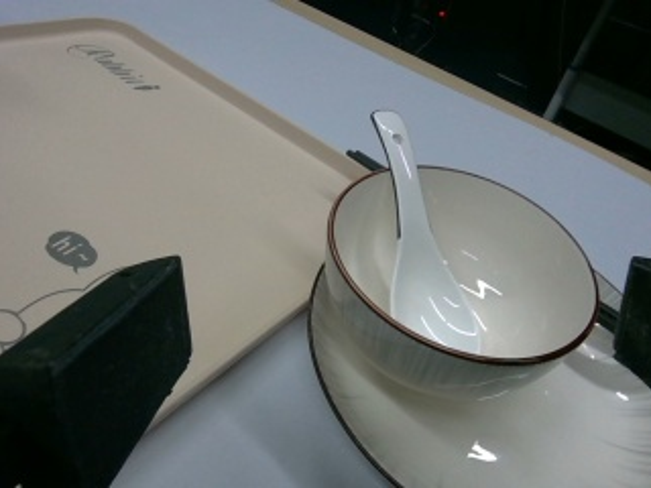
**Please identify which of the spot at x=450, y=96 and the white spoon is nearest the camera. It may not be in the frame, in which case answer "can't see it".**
Looks like the white spoon.

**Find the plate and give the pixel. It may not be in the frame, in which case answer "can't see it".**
x=501, y=436

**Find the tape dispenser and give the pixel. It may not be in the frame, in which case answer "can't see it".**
can't see it

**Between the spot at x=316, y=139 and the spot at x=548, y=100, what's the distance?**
Estimated: 164.7 cm.

